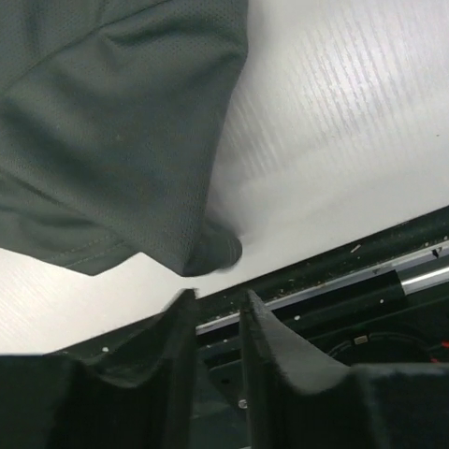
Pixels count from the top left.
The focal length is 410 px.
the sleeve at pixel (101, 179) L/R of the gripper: Left
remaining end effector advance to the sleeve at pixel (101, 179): 1.8 inches
